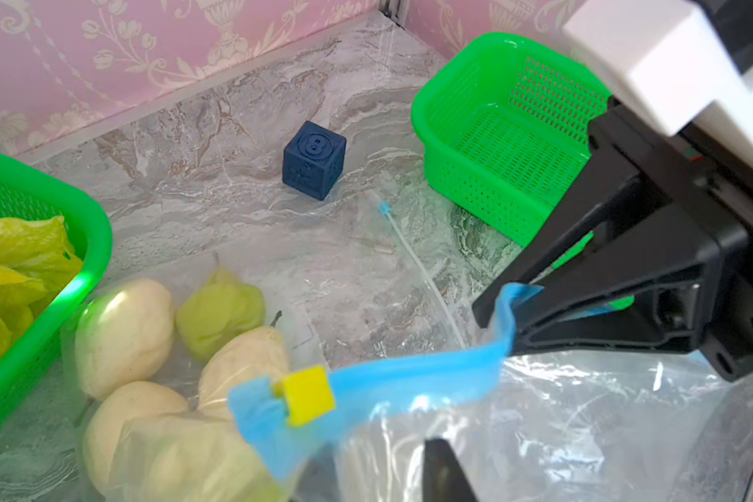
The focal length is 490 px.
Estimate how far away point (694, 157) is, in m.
0.17
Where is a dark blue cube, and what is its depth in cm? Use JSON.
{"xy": [314, 160], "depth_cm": 52.9}
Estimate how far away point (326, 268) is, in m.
0.51
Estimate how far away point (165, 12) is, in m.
0.57
